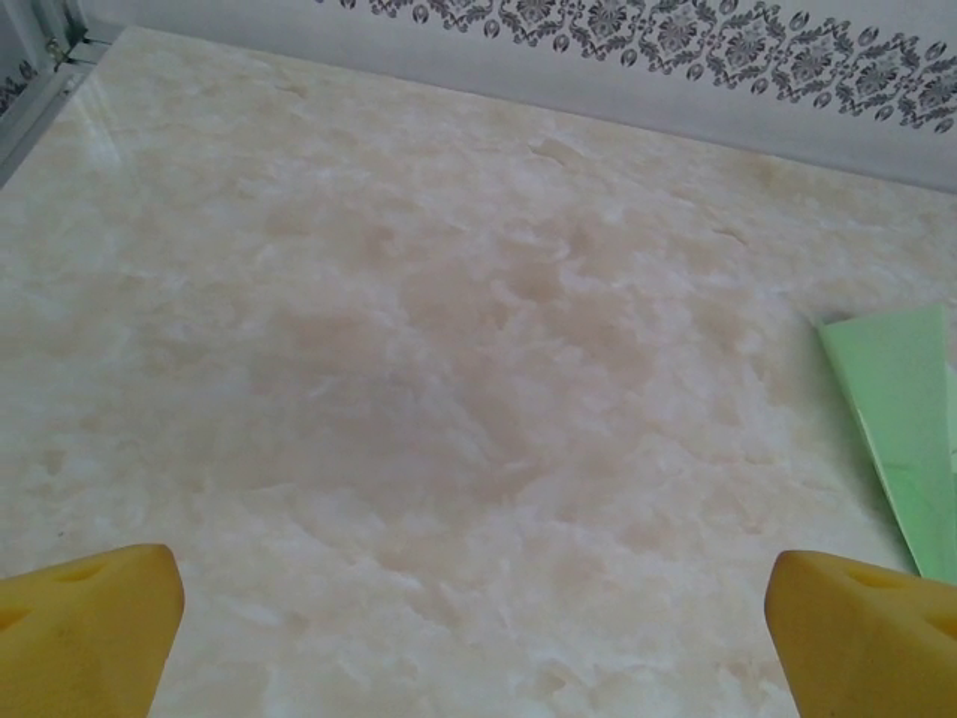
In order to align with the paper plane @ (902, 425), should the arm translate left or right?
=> right
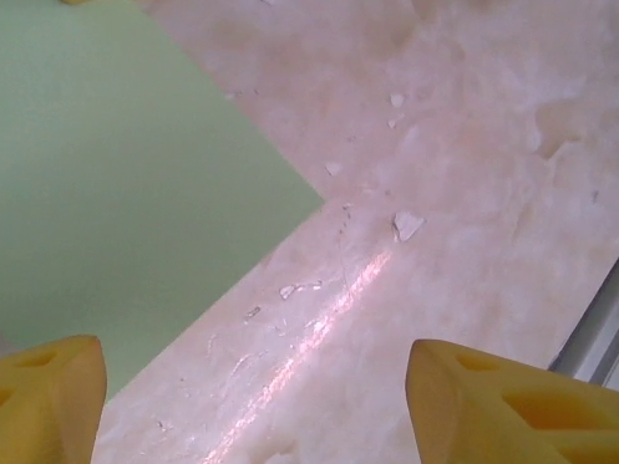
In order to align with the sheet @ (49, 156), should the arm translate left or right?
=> left
